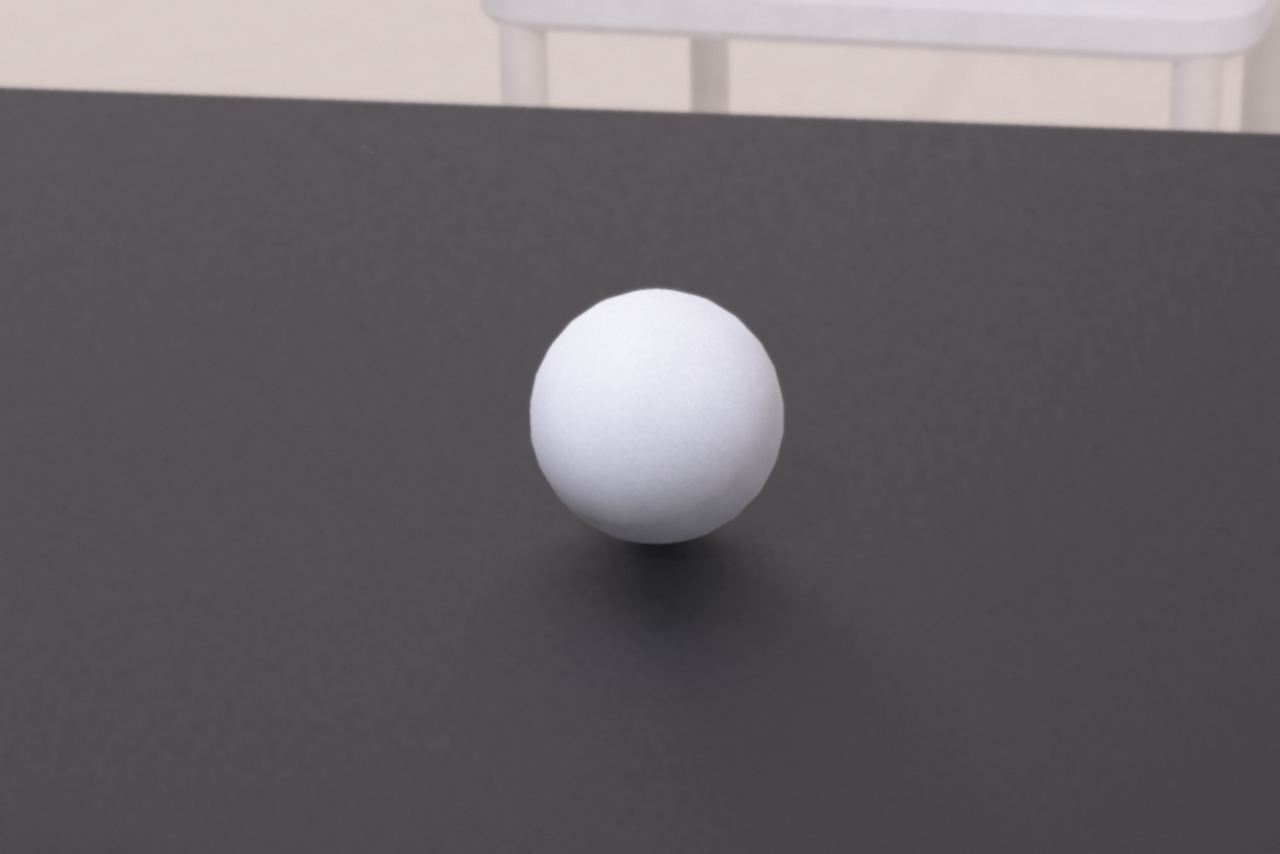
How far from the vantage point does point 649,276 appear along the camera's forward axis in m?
0.63

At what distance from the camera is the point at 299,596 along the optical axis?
0.47 m

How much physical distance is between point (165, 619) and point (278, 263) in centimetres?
18.8

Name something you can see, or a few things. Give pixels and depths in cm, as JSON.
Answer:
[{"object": "ball", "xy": [656, 416], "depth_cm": 46.7}]

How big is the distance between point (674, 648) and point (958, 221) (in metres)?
0.23

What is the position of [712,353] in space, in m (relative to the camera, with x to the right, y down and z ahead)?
(0.012, -0.012, 0.472)

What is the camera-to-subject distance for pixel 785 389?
0.56 metres

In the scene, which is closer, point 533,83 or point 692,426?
point 692,426

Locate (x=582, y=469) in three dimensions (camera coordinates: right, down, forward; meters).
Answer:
(-0.009, 0.007, 0.473)

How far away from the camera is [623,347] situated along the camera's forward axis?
47.1 centimetres

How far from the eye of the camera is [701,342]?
472mm

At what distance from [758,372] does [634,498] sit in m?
0.03

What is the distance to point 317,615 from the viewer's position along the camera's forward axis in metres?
0.47

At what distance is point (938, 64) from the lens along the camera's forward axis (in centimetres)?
329.4

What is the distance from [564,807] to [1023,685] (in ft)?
0.25

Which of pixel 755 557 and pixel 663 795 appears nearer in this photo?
pixel 663 795

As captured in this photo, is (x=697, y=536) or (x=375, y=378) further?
(x=375, y=378)

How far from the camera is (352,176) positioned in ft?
2.32
